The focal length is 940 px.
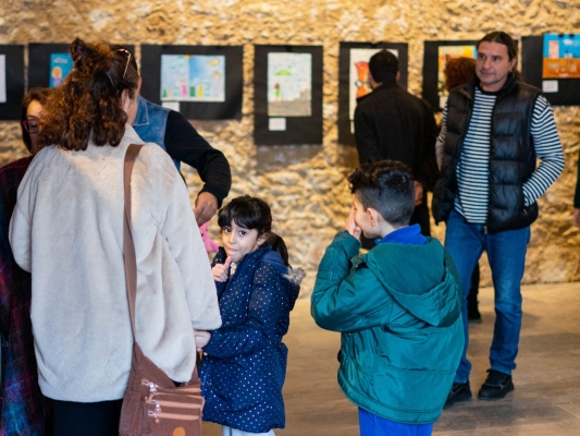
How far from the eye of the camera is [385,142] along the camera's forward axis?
252 inches

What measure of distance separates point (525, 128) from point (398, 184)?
173cm

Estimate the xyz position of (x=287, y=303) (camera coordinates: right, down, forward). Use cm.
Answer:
(-1, 31, 343)

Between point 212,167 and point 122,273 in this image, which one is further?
point 212,167

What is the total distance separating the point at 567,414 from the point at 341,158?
3.26 meters

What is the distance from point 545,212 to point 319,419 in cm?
405

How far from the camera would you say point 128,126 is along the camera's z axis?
8.65 ft

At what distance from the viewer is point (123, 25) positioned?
23.0ft

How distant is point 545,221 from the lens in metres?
8.14

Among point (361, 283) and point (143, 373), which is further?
point (361, 283)

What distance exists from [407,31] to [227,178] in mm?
4637

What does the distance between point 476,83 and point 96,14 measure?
3.19 meters

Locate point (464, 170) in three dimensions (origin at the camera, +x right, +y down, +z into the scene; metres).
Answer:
(0.89, -0.24, 4.95)

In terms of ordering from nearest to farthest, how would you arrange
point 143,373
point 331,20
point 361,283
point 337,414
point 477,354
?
1. point 143,373
2. point 361,283
3. point 337,414
4. point 477,354
5. point 331,20

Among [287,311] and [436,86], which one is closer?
[287,311]

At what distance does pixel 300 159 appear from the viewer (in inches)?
297

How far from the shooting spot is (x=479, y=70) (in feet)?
16.0

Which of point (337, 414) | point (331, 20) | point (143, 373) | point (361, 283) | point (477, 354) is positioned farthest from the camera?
point (331, 20)

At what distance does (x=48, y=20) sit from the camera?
6846mm

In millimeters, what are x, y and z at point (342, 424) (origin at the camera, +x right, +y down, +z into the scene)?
(256, 1017, 4681)

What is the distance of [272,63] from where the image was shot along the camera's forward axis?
7335 mm

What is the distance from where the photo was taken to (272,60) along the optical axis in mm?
7331

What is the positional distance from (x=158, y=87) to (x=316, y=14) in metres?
1.38
